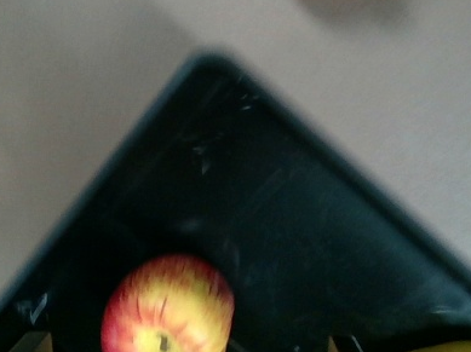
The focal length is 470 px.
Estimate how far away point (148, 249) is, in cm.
30.5
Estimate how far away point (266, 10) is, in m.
0.262
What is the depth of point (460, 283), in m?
0.288
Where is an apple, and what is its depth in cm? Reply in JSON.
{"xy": [168, 313], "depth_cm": 23.8}
